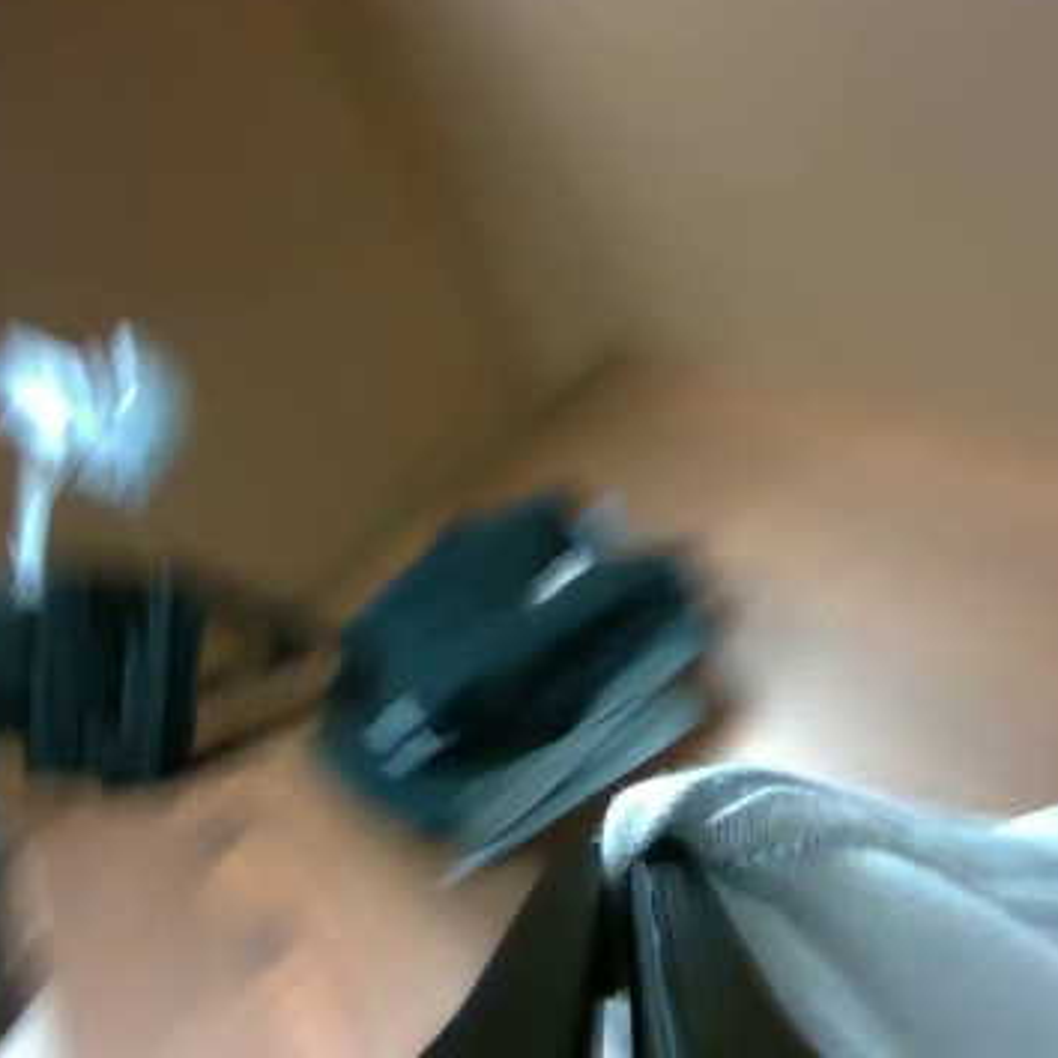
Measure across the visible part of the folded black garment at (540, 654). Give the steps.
Actual size ≈ 24.8 cm
Endpoints: (372, 799), (662, 550)
Size in pixels = √((662 - 372)² + (799 - 550)²) = 382 px
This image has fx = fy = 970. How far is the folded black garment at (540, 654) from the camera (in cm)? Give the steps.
Distance from the camera = focal length · actual size / size in pixels = 970 · 24.8 / 382 = 63.0 cm
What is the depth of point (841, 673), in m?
0.648
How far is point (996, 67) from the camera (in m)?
0.528
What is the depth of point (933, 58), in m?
0.554
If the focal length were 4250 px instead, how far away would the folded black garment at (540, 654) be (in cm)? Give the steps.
Distance from the camera = focal length · actual size / size in pixels = 4250 · 24.8 / 382 = 275.9 cm
